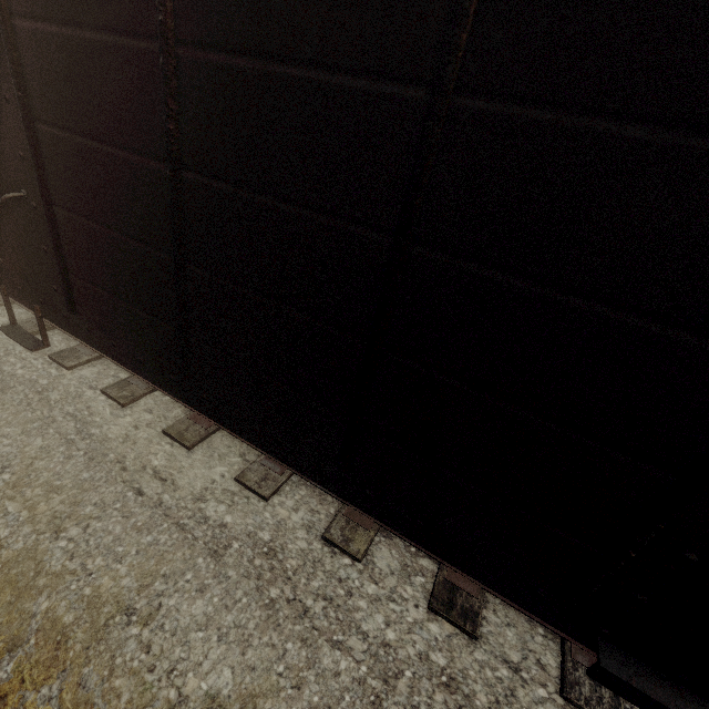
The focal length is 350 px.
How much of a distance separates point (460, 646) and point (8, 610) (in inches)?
133

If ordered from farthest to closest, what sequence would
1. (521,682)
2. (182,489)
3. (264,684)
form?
(182,489)
(521,682)
(264,684)

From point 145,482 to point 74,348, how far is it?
246 cm

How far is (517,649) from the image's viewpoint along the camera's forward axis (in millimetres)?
2783

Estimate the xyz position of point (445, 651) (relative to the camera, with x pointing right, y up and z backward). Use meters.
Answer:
(0.69, -2.25, -2.68)

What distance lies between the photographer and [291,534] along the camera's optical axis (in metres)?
3.21

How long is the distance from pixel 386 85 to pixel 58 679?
395 cm

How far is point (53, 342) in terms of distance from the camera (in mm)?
4797

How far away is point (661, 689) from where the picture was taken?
5.38 feet

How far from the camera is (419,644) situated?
2701mm

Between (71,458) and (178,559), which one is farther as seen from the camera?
(71,458)

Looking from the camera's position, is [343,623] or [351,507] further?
[351,507]

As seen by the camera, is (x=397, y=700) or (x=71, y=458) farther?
(x=71, y=458)

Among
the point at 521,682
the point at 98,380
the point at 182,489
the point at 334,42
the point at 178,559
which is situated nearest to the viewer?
the point at 334,42

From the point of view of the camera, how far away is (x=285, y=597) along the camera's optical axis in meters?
2.88

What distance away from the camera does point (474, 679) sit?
2.58 meters

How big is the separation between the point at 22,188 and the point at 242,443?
2870 mm

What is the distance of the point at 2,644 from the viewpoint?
2502mm

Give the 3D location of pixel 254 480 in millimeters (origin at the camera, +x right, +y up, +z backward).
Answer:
(-1000, -1255, -3537)

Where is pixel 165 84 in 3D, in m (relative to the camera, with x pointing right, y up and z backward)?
(-0.89, 1.27, -1.67)

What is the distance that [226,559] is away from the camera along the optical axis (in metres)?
3.05

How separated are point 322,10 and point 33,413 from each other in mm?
4736

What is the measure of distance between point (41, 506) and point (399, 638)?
324cm
